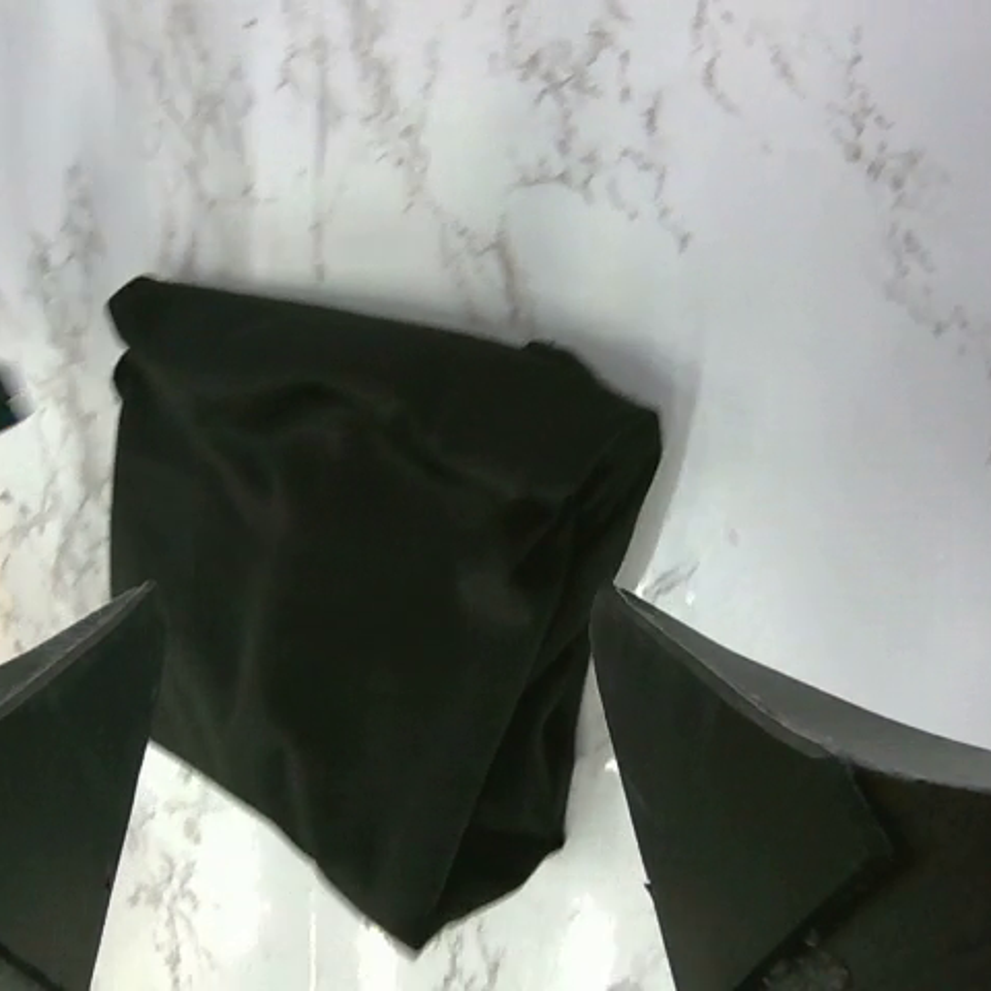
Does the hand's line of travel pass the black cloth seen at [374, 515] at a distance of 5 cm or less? no
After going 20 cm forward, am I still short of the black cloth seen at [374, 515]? no
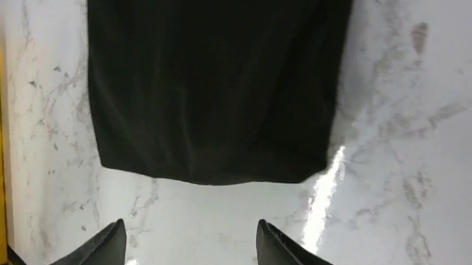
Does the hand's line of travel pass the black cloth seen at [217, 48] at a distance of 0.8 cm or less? no
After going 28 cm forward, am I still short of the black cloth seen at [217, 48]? no
